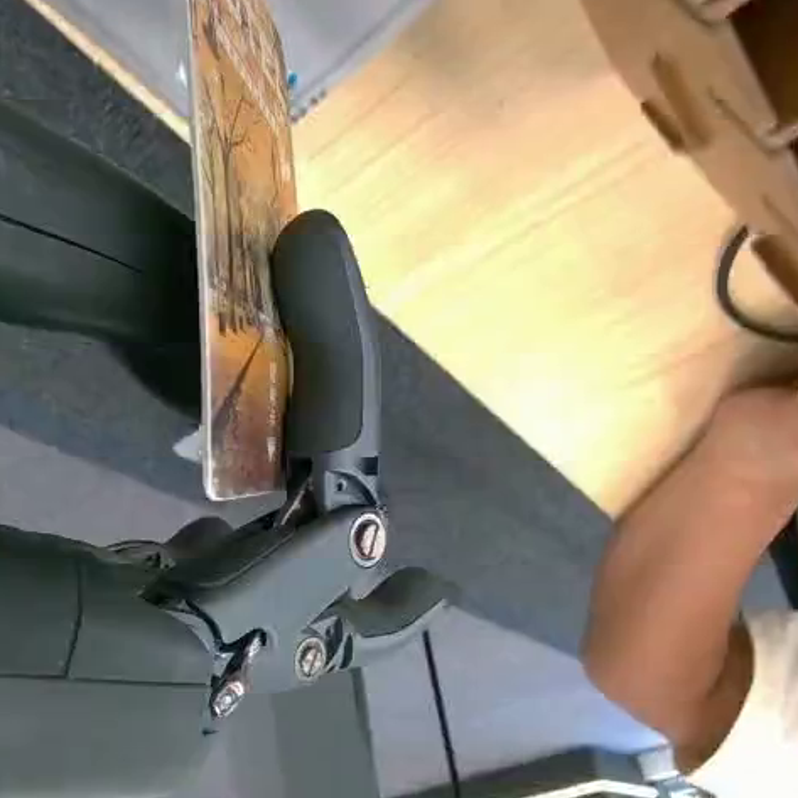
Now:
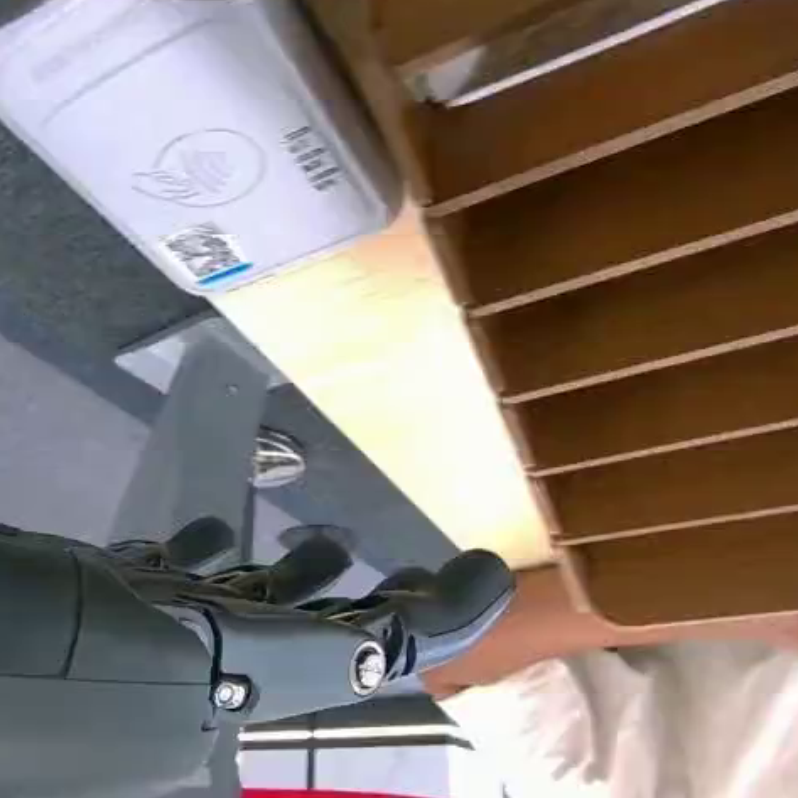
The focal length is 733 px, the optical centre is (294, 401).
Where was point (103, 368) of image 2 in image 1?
[163, 461]
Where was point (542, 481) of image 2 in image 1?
[790, 153]
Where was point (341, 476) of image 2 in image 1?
[428, 524]
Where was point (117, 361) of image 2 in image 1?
[175, 450]
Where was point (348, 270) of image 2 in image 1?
[410, 110]
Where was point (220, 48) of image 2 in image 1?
out of view
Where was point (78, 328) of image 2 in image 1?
[130, 424]
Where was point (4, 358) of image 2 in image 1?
[64, 473]
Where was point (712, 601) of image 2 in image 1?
out of view
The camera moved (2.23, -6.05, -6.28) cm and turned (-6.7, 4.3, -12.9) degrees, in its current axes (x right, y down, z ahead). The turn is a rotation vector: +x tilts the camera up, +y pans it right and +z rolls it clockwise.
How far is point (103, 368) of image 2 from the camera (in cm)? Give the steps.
Match in image 1: (163, 461)
Lens distortion: small
With the camera's turn undone = (163, 461) rotated by (6.7, -4.3, 12.9) degrees = (105, 339)
Shift in y = 339 - 368 = -29 px
Pixels from centre = 339 - 401 = -62 px
Depth = (focal length * move down - pixels from centre * move ahead) / shift = (733 * (-6.05) - (-62) * (-6.28)) / (-29) = (-4434.65 - 389.36) / (-29) = -4824.01 / (-29) = 166.3 cm
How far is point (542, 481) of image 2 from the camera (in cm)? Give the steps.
Match in image 1: (790, 153)
Lens distortion: small
With the camera's turn undone = (790, 153) rotated by (6.7, -4.3, 12.9) degrees = (781, 181)
Shift in y = 181 - 481 = -300 px
Pixels from centre = 181 - 401 = -220 px
Depth = (focal length * move down - pixels from centre * move ahead) / shift = (733 * (-6.05) - (-220) * (-6.28)) / (-300) = (-4434.65 - 1381.6) / (-300) = -5816.25 / (-300) = 19.4 cm
